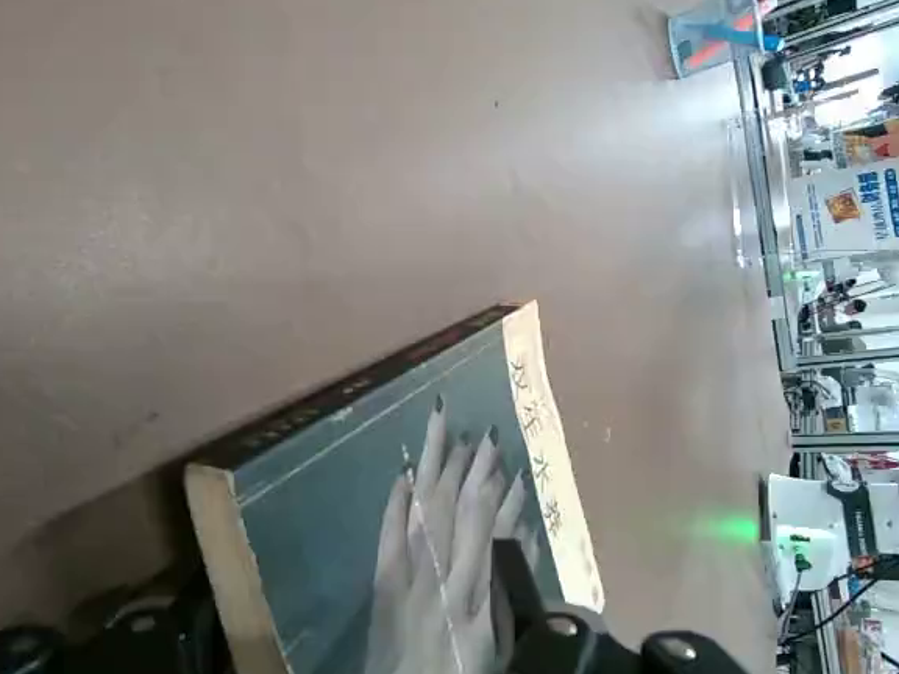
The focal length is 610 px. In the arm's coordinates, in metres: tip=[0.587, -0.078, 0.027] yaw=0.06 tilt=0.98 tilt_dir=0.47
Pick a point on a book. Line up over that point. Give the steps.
Book: pixel (389, 560)
Where the gripper would land: (373, 560)
Gap right in the image ≈ 0.006 m
Gap up in the image ≈ 0.000 m
Image right, in the arm's axes = (cos(yaw), sin(yaw)) = (cos(0.06), sin(0.06)) = (0.998, 0.060)
Image up, in the arm's axes = (-sin(yaw), cos(yaw)) = (-0.060, 0.998)
Move = gap right × image right + gap up × image up = 0.006 × (0.998, 0.060) + 0.000 × (-0.060, 0.998) = (0.006, 0.000) m
Goal = tip + move = (0.587, -0.078) + (0.006, 0.000) = (0.593, -0.078) m
Length of the move = √(0.006² + 0.000²) = 0.006 m
Already lined up (within 0.02 m)? 0.006 < 0.02, so yes
